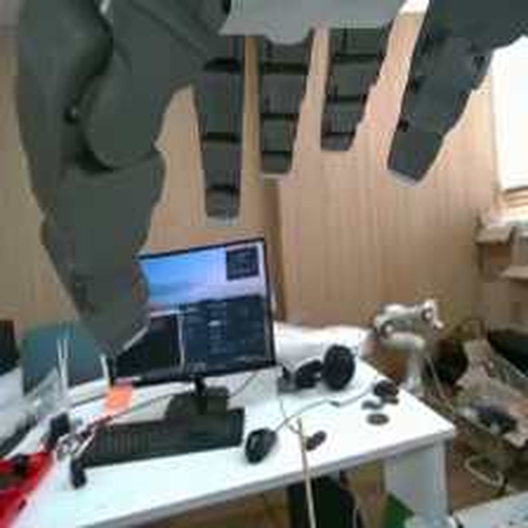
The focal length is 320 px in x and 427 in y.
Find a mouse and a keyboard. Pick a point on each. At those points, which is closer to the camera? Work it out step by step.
Mouse: pixel (260, 444), depth ~ 75.5 cm
Keyboard: pixel (168, 437), depth ~ 86.3 cm
Compare the depths: 75.5 < 86.3
Closer: mouse
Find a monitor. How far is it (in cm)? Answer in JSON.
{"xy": [210, 307], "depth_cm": 103.8}
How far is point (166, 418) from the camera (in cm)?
96.3
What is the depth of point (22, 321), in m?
2.468
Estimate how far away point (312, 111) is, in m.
2.584
